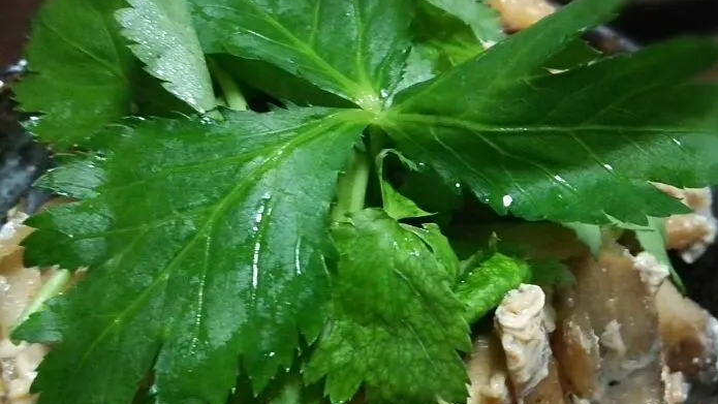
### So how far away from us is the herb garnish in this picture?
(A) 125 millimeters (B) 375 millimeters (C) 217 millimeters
C

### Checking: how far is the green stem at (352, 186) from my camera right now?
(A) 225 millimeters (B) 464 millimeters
A

